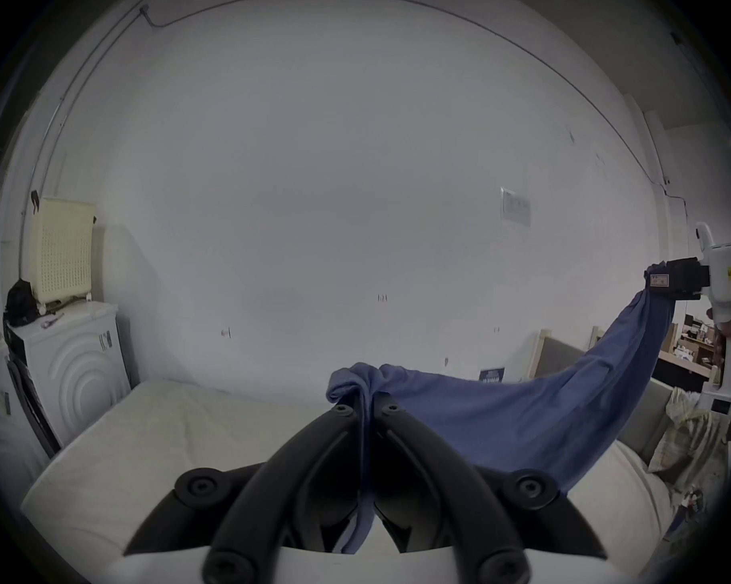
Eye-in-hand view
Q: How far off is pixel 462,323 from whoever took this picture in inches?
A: 38.1 inches
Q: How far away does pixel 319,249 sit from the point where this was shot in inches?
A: 33.3 inches
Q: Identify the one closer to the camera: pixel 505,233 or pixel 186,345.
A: pixel 186,345
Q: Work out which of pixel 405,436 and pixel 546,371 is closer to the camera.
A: pixel 405,436
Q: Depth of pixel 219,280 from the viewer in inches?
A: 31.7 inches
